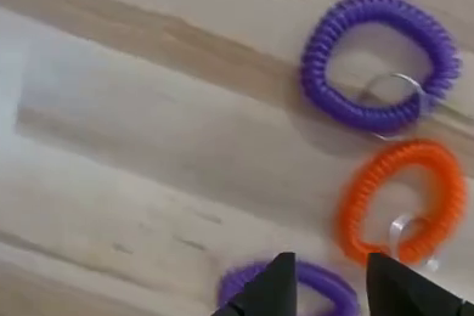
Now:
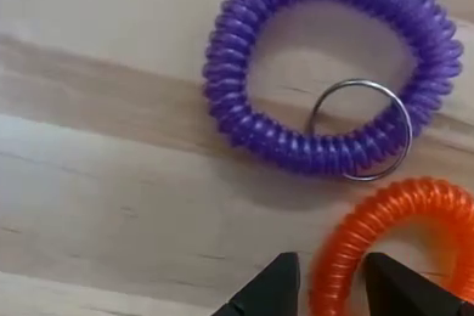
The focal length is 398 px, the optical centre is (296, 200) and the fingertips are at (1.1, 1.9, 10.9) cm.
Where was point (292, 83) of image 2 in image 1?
[353, 71]
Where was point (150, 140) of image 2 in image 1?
[254, 96]
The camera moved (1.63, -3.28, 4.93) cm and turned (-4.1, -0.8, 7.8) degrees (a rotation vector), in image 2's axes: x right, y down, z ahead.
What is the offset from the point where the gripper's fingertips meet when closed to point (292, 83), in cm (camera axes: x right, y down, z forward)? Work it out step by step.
Same point in image 1: (353, 71)
Lens distortion: small
Without the rotation = (353, 71) rotated by (4.1, 0.8, -7.8) degrees = (340, 31)
Disparity in y = 31 - 83 = -52 px
Pixels from centre = 31 - 200 = -169 px
Depth = (focal length * move down - pixels from centre * move ahead) / disparity = (398 * (-3.28) - (-169) * 4.93) / (-52) = (-1305.44 - (-833.17)) / (-52) = -472.27 / (-52) = 9.1 cm
Right of the camera = (x - centre x) * depth / focal length = (292 - 296) * 9.1 / 398 = -0.1 cm
Down from the camera = (y - centre y) * depth / focal length = (83 - 200) * 9.1 / 398 = -2.7 cm
From the fingertips = (right, down, depth) - fingertips = (-0.1, -2.7, 9.1) - (1.1, 1.9, 10.9) = (-1.2, -4.6, -1.8) cm
Would the fingertips close on that exact spot? no
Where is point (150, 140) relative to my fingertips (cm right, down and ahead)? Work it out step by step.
Same point in image 1: (254, 96)
Lens distortion: small
Without the rotation = (254, 96) rotated by (4.1, 0.8, -7.8) degrees = (243, 72)
Disparity in x = 243 - 150 = 93 px
Pixels from centre = 243 - 296 = -53 px
Depth = (focal length * move right - pixels from centre * move ahead) / disparity = (398 * 1.63 - (-53) * 4.93) / 93 = (648.74 - (-261.29)) / 93 = 910.03 / 93 = 9.8 cm
Right of the camera = (x - centre x) * depth / focal length = (150 - 296) * 9.8 / 398 = -3.6 cm
Down from the camera = (y - centre y) * depth / focal length = (140 - 200) * 9.8 / 398 = -1.5 cm
From the fingertips = (right, down, depth) - fingertips = (-3.6, -1.5, 9.8) - (1.1, 1.9, 10.9) = (-4.7, -3.4, -1.1) cm
Would the fingertips close on that exact spot? no
